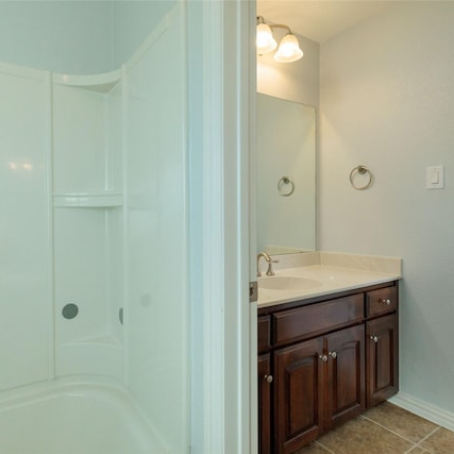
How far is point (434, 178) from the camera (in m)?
1.64
